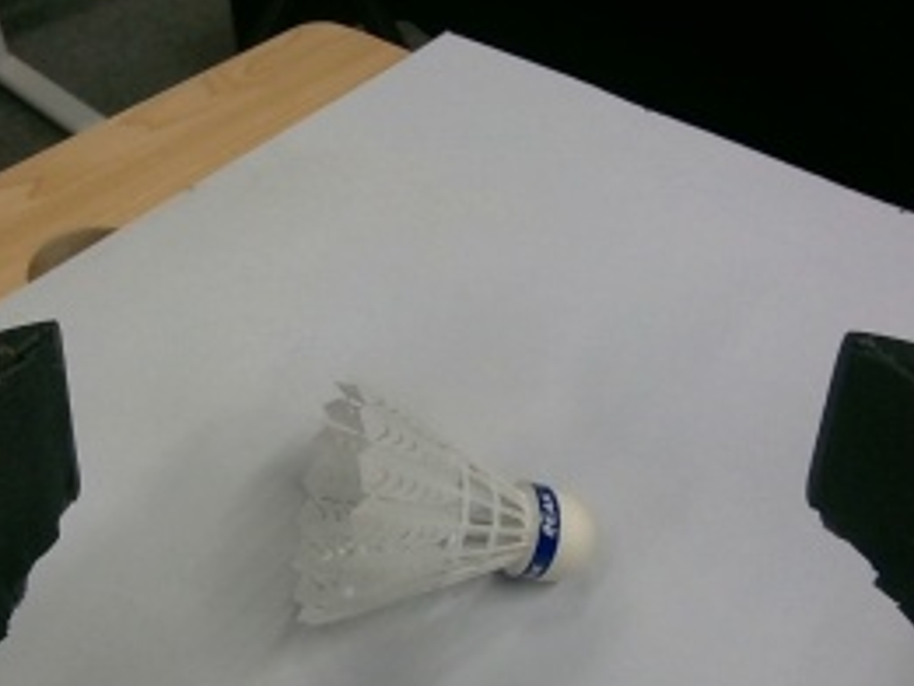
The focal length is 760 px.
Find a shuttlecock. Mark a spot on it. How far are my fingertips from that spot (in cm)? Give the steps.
Where the fingertips would meet: pixel (441, 374), depth ≈ 11.2 cm
Shuttlecock: pixel (425, 512), depth ≈ 17.9 cm
Ahead = object depth - fingertip depth = 17.9 - 11.2 = 6.7 cm
Right of the fingertips ≈ 0.3 cm
Down from the fingertips ≈ 3.7 cm
Straight-line distance = sqrt(ahead^2 + right^2 + down^2) = sqrt(6.7^2 + 0.3^2 + 3.7^2) = 7.7 cm
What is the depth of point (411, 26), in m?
1.45
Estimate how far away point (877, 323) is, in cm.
29.5
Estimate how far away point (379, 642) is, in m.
0.20
